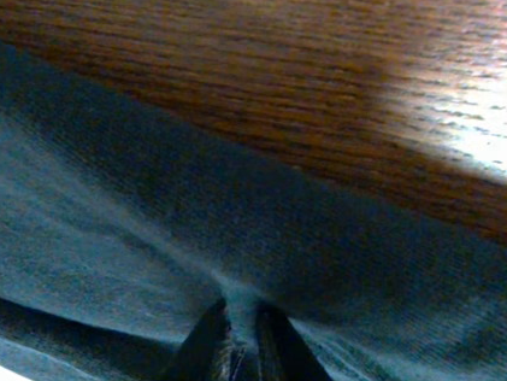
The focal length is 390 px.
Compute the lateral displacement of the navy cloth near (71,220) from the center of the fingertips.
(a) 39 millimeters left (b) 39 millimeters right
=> (a) 39 millimeters left
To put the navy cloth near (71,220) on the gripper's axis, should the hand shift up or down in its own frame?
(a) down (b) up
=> (b) up
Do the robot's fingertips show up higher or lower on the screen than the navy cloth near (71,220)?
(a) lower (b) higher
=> (a) lower
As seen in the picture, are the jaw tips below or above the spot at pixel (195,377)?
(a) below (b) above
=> (b) above
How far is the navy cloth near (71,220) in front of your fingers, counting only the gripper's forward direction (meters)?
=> 0.005 meters
